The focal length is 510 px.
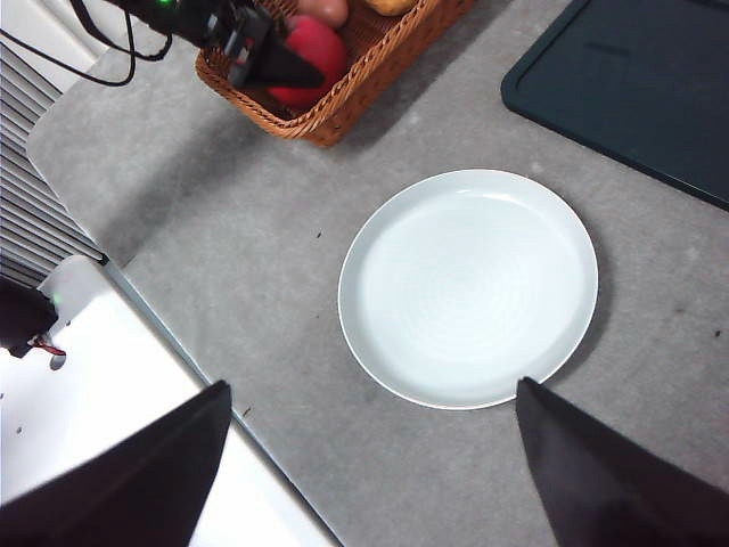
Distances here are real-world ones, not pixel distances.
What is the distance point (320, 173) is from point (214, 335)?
0.574 feet

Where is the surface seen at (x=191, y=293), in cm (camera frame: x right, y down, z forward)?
(-16.7, 2.0, 47.4)

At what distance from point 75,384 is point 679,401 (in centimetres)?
48.9

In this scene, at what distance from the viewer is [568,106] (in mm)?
410

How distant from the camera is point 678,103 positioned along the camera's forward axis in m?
0.379

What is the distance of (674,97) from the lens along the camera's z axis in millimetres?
382

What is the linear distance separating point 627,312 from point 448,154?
192 mm

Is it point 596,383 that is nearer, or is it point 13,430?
point 596,383

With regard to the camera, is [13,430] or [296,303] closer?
[296,303]

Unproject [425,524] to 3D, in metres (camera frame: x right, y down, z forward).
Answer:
(0.033, 0.160, 0.327)

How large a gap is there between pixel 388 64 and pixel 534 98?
0.130 m

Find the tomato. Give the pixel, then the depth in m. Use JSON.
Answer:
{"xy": [309, 51], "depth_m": 0.448}

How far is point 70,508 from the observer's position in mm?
72

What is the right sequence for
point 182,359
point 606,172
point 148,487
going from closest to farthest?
1. point 148,487
2. point 606,172
3. point 182,359

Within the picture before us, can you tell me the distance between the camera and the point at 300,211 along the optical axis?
1.543ft

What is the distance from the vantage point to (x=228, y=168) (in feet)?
1.732

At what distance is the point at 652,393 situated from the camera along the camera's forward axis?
0.313 meters

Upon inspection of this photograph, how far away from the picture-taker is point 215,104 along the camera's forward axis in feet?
1.894
